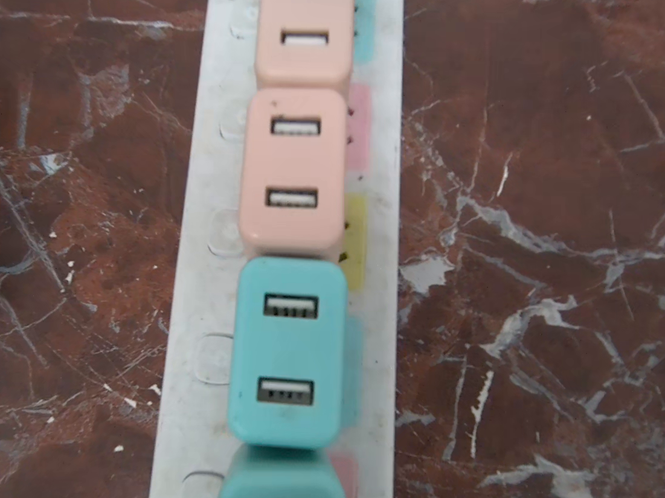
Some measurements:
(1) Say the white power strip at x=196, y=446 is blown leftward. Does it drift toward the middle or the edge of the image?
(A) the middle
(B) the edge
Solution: B
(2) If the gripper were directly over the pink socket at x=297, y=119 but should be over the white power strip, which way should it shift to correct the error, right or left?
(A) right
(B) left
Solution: B
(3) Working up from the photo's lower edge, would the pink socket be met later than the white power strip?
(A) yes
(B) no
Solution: A
